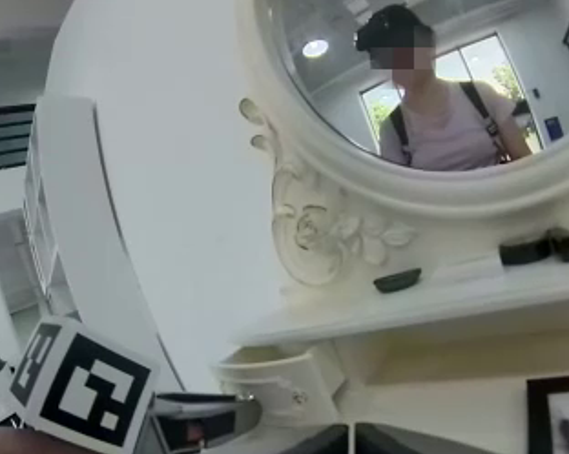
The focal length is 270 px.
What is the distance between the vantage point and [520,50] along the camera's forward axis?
212mm

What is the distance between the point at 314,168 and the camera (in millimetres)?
368

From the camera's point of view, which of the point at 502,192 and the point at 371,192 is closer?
the point at 502,192

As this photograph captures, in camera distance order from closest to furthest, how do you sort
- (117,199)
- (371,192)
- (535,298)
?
(535,298)
(371,192)
(117,199)

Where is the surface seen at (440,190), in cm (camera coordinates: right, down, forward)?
(15.8, -4.3, 25.6)

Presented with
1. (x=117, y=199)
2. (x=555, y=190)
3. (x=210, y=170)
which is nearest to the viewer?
(x=555, y=190)

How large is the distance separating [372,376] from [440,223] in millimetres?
192

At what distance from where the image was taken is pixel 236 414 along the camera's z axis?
0.20m

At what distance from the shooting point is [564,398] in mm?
99

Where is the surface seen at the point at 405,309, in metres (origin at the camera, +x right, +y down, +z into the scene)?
(0.101, 0.068, 0.208)

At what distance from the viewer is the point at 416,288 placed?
24.8 centimetres

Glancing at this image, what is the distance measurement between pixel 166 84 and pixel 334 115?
540mm

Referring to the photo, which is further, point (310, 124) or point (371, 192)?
point (310, 124)

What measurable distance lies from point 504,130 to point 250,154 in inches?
15.02

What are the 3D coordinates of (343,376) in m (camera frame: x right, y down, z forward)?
(0.058, 0.158, 0.257)

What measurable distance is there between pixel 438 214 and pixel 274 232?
0.25 metres

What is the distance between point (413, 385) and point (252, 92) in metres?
0.44

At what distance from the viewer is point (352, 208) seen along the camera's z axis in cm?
34.7

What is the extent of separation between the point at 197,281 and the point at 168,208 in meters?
0.21

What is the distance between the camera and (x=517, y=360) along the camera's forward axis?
6.99 inches

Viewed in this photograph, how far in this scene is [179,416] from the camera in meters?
0.17

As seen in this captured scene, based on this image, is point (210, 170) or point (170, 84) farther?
point (170, 84)

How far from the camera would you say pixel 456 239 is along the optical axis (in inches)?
10.32
